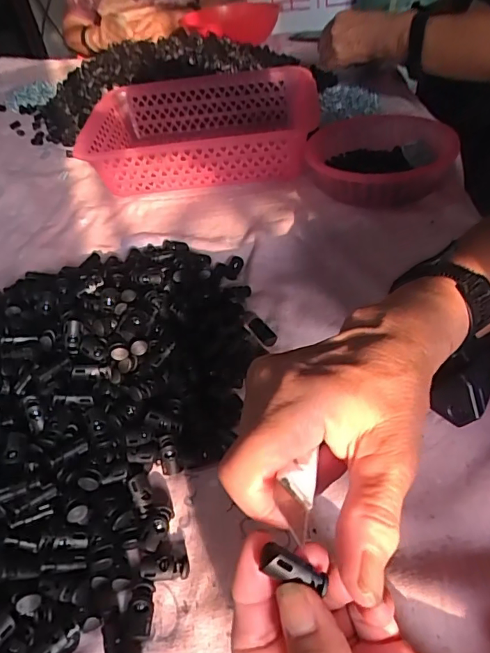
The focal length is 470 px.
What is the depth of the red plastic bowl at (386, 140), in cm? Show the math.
Edges: (304, 158), (456, 158)
True span ≈ 18.9 cm
Span in the image = 456 − 304 = 152 px
Distance = focal length × true span / span in the image = 470 × 18.9 / 152 = 58.4 cm
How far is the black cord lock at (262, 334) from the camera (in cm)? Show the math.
Edges: (251, 320), (273, 345)
True span ≈ 2.9 cm
Span in the image = √((273 − 251)² + (345 − 320)²) = 33 px
Distance = focal length × true span / span in the image = 470 × 2.9 / 33 = 41.3 cm
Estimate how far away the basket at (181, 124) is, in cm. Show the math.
Edges: (73, 148), (318, 118)
True span ≈ 35.3 cm
Span in the image = √((318 − 73)² + (148 − 118)²) = 247 px
Distance = focal length × true span / span in the image = 470 × 35.3 / 247 = 67.2 cm
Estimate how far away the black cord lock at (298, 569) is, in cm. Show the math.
Edges: (260, 554), (327, 589)
True span ≈ 2.9 cm
Span in the image = √((327 − 260)² + (589 − 554)²) = 76 px
Distance = focal length × true span / span in the image = 470 × 2.9 / 76 = 17.9 cm
